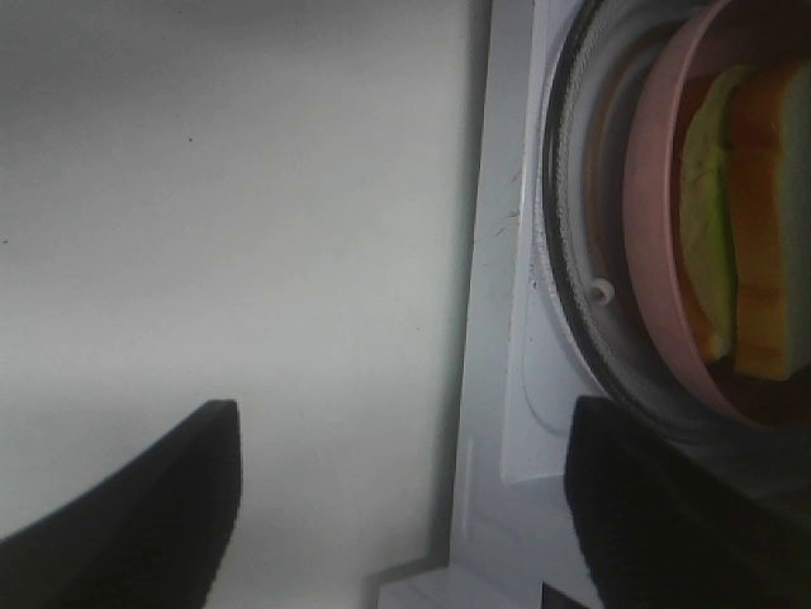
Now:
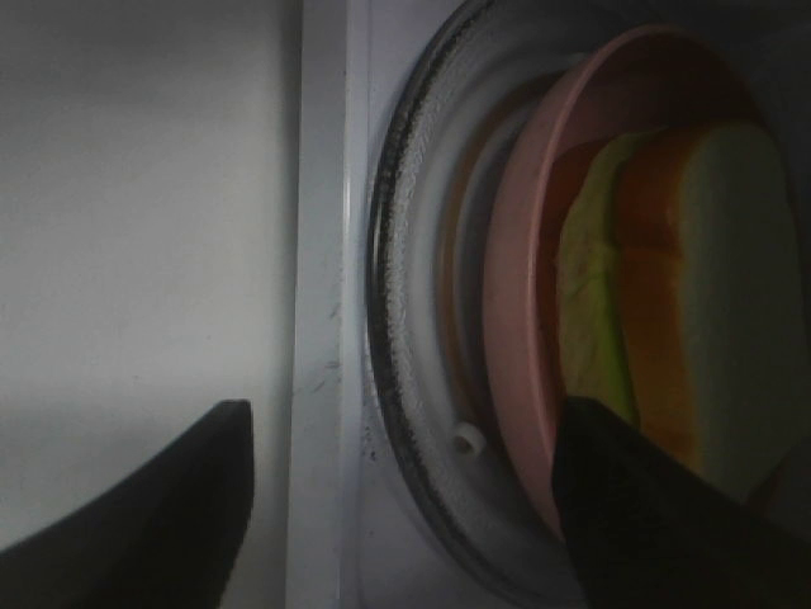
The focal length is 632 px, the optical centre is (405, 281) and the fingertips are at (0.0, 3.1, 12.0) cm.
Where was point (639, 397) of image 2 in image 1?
[738, 264]
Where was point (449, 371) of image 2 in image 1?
[589, 240]
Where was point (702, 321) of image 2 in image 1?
[795, 205]
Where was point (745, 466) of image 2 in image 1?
out of view
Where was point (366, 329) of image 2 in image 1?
[539, 192]
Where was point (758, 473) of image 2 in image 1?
out of view
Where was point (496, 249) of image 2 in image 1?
[639, 135]
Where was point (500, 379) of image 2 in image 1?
[636, 236]
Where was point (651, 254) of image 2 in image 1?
[759, 149]
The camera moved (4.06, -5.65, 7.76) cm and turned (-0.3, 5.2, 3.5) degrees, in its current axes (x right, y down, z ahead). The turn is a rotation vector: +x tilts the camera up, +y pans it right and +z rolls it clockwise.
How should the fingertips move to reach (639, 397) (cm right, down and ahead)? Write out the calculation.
In image 1: (738, 264)
Lens distortion: small
Corrected for the turn = (738, 264) rotated by (0.3, -5.2, -3.5) degrees = (666, 244)
Disparity in y = 244 - 397 = -153 px
Pixels from centre = 244 - 281 = -37 px
Depth = (focal length * move down - pixels from centre * move ahead) / disparity = (632 * (-5.65) - (-37) * 7.76) / (-153) = (-3570.8 - (-287.12)) / (-153) = -3283.68 / (-153) = 21.5 cm
Right of the camera = (x - centre x) * depth / focal length = (639 - 405) * 21.5 / 632 = 8.0 cm
Down from the camera = (y - centre y) * depth / focal length = (397 - 281) * 21.5 / 632 = 3.9 cm
From the fingertips = (right, down, depth) - fingertips = (8.0, 3.9, 21.5) - (0.0, 3.1, 12.0) = (8.0, 0.8, 9.5) cm
Is that point where the fingertips would close? no
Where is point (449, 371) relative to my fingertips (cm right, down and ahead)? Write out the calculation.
In image 1: (589, 240)
Lens distortion: small
Corrected for the turn = (589, 240) rotated by (0.3, -5.2, -3.5) degrees = (525, 228)
Disparity in y = 228 - 371 = -143 px
Pixels from centre = 228 - 281 = -53 px
Depth = (focal length * move down - pixels from centre * move ahead) / disparity = (632 * (-5.65) - (-53) * 7.76) / (-143) = (-3570.8 - (-411.28)) / (-143) = -3159.52 / (-143) = 22.1 cm
Right of the camera = (x - centre x) * depth / focal length = (449 - 405) * 22.1 / 632 = 1.5 cm
Down from the camera = (y - centre y) * depth / focal length = (371 - 281) * 22.1 / 632 = 3.1 cm
From the fingertips = (right, down, depth) - fingertips = (1.5, 3.1, 22.1) - (0.0, 3.1, 12.0) = (1.5, 0.0, 10.1) cm
Is that point where the fingertips would close? no
